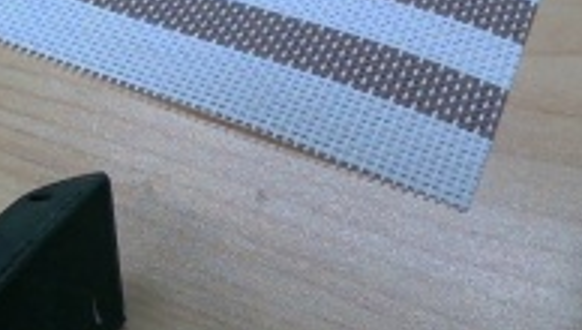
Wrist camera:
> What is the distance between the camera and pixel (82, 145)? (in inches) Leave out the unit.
4.6
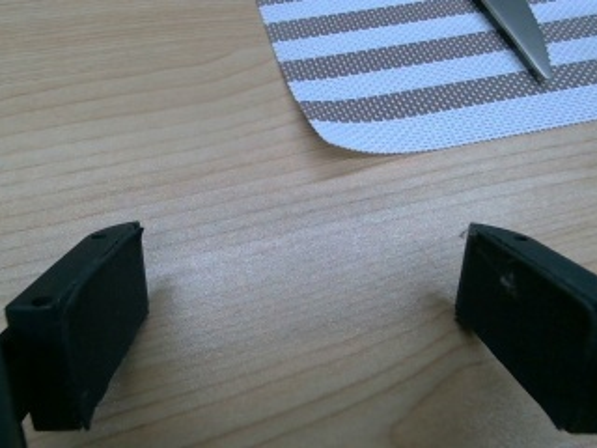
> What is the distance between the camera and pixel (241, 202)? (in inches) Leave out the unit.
4.6
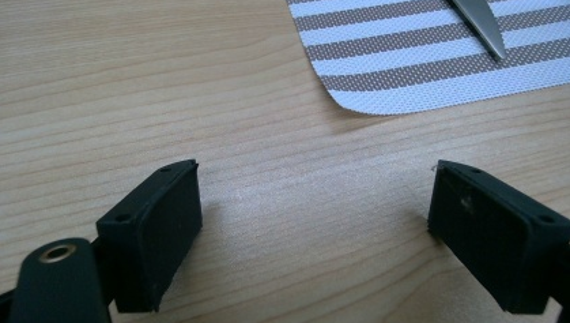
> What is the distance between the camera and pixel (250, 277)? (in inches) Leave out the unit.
3.7
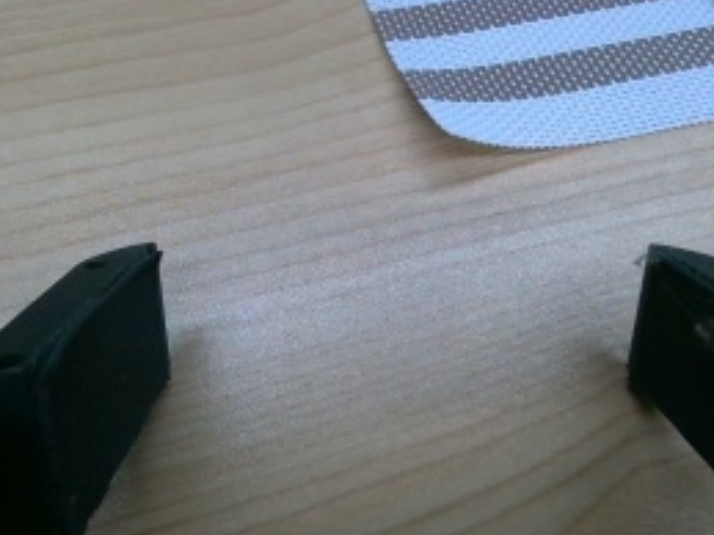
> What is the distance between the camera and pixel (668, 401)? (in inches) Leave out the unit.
3.4
